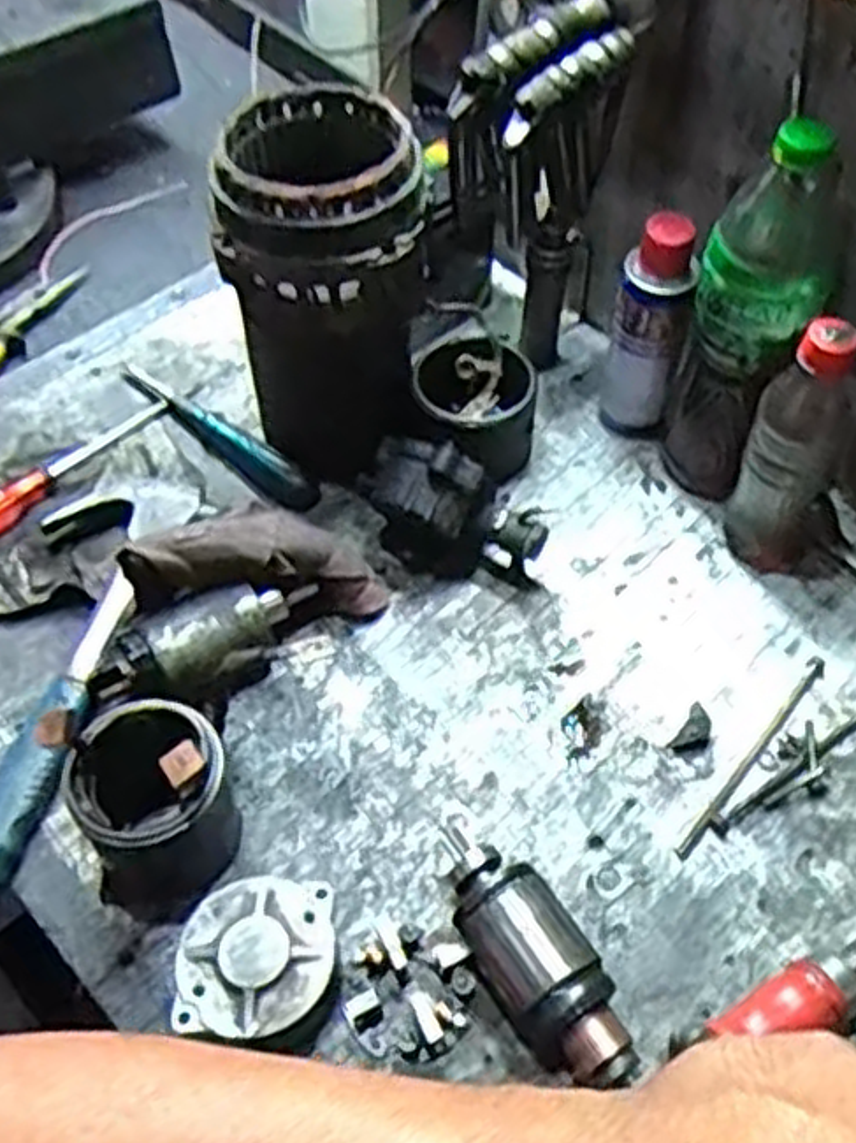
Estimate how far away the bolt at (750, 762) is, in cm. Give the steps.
Edges: (823, 660), (678, 857)
Physical size across the view ≈ 14.9 cm
Size in the image = √((823 − 678)² + (857 − 660)²) = 245 px
Focal length ≈ 1110 px
Distance from the camera = focal length × physical size ÷ size in the image = 1110 × 14.9 ÷ 245 = 67.5 cm
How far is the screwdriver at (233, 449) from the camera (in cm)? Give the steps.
Edges: (136, 368), (311, 508)
Physical size across the view ≈ 16.3 cm
Size in the image = √((311 − 136)² + (508 − 368)²) = 224 px
Distance from the camera = focal length × physical size ÷ size in the image = 1110 × 16.3 ÷ 224 = 80.8 cm
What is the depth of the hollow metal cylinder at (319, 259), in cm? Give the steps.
Edges: (321, 83), (321, 481)
Physical size across the view ≈ 26.4 cm
Size in the image = 481 − 83 = 398 px
Distance from the camera = focal length × physical size ÷ size in the image = 1110 × 26.4 ÷ 398 = 73.6 cm
